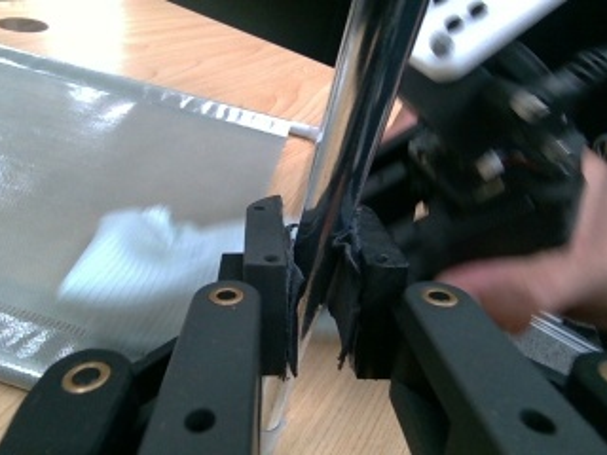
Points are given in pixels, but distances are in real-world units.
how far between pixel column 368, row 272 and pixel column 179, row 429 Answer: approx 4.5 centimeters
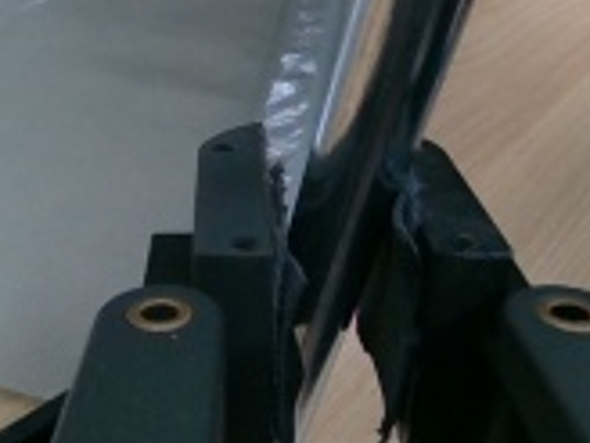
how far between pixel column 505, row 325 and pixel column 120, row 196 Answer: approx 15.6 centimeters
